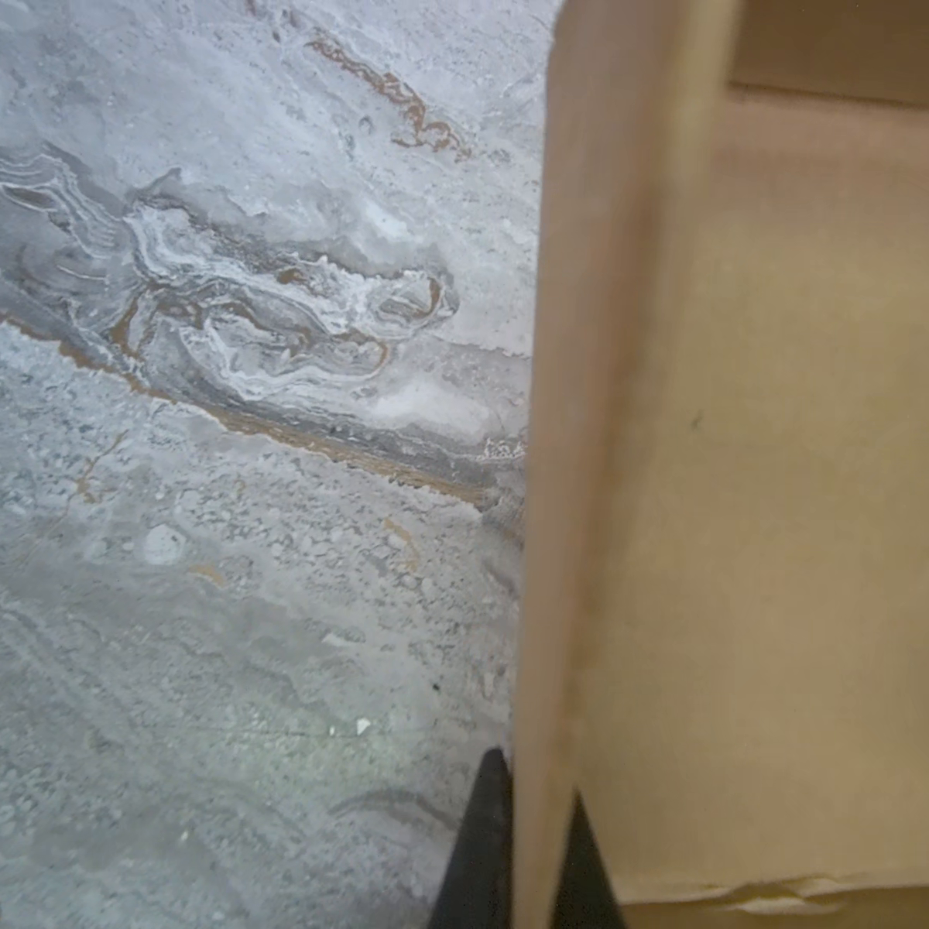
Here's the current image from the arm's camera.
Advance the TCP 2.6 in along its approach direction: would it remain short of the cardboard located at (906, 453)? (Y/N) N
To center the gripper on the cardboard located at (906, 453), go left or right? The cardboard located at (906, 453)? right.
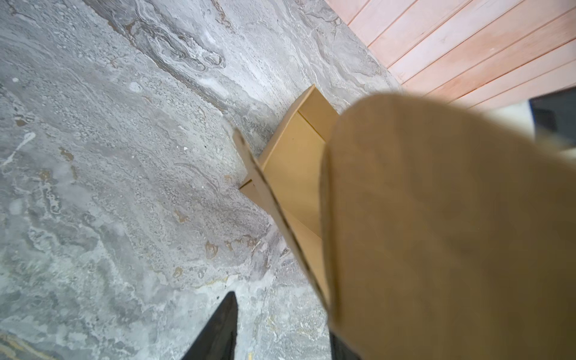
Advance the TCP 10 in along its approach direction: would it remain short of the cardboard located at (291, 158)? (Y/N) N
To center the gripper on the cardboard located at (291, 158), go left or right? The cardboard located at (291, 158)? right.
